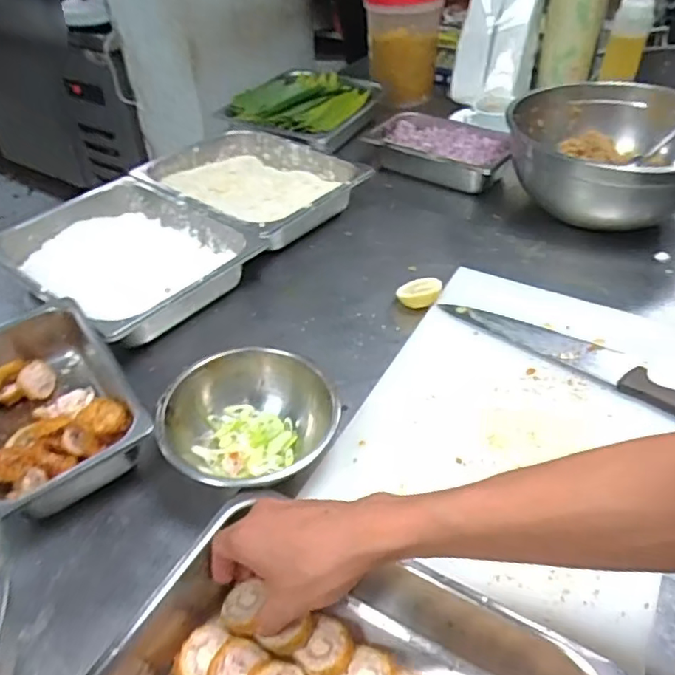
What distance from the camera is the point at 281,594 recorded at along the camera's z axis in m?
0.40

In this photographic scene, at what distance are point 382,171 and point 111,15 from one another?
158.2 cm

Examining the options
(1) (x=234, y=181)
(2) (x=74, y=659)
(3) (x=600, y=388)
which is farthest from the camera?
(1) (x=234, y=181)

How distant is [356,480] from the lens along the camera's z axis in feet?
1.94

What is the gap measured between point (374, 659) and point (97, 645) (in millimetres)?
224

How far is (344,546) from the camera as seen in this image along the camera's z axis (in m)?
0.38

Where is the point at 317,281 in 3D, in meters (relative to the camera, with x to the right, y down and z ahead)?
(-0.028, -0.081, 0.861)

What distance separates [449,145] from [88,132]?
2049 millimetres

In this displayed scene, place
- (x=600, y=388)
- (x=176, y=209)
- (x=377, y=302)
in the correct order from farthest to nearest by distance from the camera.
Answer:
1. (x=176, y=209)
2. (x=377, y=302)
3. (x=600, y=388)

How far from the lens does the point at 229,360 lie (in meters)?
0.63

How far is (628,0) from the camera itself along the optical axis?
115.2 centimetres

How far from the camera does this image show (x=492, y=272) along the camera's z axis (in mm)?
839

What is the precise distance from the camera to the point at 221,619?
0.47m

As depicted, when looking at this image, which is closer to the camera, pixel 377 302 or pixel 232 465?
pixel 232 465

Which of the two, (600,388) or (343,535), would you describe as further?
(600,388)

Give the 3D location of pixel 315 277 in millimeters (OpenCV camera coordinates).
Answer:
(-32, -88, 871)

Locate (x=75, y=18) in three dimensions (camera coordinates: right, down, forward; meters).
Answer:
(-0.937, -1.144, 2.124)

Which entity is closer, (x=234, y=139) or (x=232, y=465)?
(x=232, y=465)

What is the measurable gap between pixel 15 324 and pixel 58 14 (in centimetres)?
192.6

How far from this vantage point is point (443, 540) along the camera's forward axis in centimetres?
36.8

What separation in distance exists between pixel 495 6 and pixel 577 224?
623 millimetres

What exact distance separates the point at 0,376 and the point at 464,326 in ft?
1.81

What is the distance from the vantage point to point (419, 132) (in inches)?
45.51
